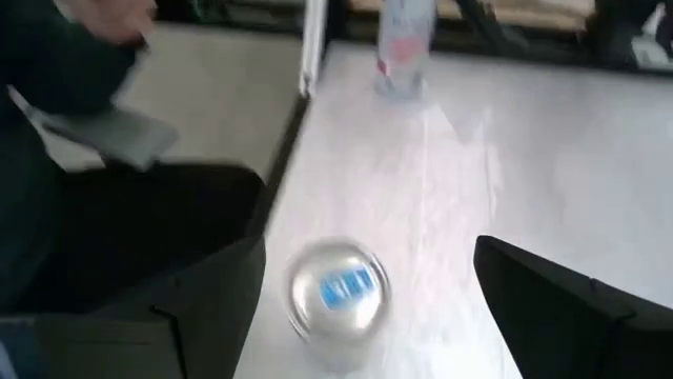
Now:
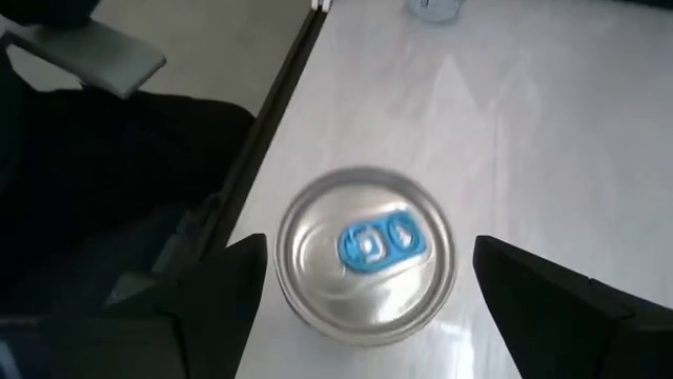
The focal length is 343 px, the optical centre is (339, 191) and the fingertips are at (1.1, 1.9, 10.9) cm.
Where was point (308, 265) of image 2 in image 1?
[305, 301]
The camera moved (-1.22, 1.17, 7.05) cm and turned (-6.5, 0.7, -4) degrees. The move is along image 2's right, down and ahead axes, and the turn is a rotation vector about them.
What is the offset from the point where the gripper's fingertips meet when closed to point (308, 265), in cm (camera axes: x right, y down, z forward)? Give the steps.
In image 1: (305, 301)
Lens distortion: small
Without the rotation = (305, 301) rotated by (6.5, -0.7, 4) degrees = (296, 257)
Shift in x = 296 - 308 = -12 px
Pixels from centre = 296 - 339 = -43 px
Depth = (focal length * move right - pixels from centre * move ahead) / shift = (343 * (-1.22) - (-43) * 7.05) / (-12) = (-418.46 - (-303.15)) / (-12) = -115.31 / (-12) = 9.6 cm
Right of the camera = (x - centre x) * depth / focal length = (308 - 339) * 9.6 / 343 = -0.9 cm
Down from the camera = (y - centre y) * depth / focal length = (265 - 191) * 9.6 / 343 = 2.1 cm
Offset = (right, down, depth) - fingertips = (-0.9, 2.1, 9.6) - (1.1, 1.9, 10.9) = (-2.0, 0.2, -1.3) cm
Would the fingertips close on that exact spot? yes
